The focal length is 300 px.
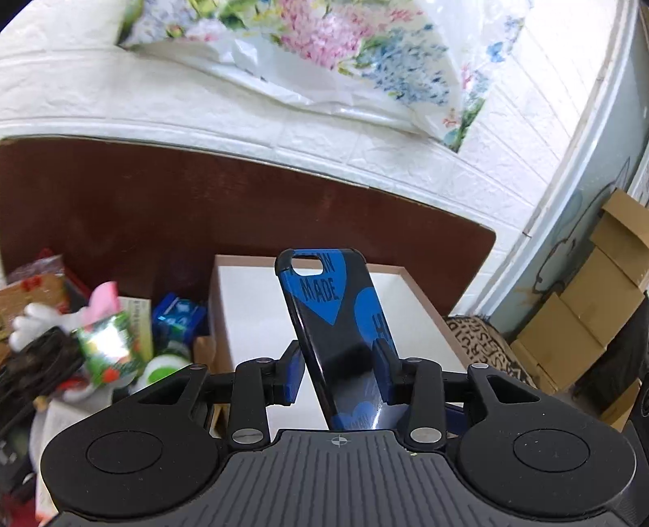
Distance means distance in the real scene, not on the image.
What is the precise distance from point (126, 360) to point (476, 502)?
0.307m

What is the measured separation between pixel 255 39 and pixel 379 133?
0.677 ft

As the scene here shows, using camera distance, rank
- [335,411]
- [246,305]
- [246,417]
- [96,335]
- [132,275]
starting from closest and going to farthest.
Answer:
[246,417], [335,411], [96,335], [132,275], [246,305]

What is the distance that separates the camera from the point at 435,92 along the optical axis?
28.9 cm

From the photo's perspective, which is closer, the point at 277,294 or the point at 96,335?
the point at 96,335

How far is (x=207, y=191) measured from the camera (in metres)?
0.301

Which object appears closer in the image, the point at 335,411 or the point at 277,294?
the point at 335,411

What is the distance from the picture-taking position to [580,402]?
1422 millimetres

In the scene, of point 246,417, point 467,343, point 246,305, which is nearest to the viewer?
point 246,417

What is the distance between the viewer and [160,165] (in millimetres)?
260

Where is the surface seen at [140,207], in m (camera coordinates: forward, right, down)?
(0.277, -0.215, -0.075)

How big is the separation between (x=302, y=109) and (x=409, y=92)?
12.7 centimetres

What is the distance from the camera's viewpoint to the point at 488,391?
0.074m

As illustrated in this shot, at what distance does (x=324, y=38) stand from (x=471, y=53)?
188 millimetres

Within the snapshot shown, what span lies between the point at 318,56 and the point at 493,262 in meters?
0.691

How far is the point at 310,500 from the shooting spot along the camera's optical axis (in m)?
0.043

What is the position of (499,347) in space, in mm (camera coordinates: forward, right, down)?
(647, 395, 173)

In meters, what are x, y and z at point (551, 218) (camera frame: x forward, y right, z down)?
(0.674, 0.591, -0.159)

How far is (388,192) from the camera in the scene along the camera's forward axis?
1.319ft

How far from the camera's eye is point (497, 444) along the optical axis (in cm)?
5.2

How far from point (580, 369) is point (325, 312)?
4.383 ft

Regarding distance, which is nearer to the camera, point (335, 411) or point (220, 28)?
point (335, 411)

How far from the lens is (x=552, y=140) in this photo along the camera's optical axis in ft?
1.735
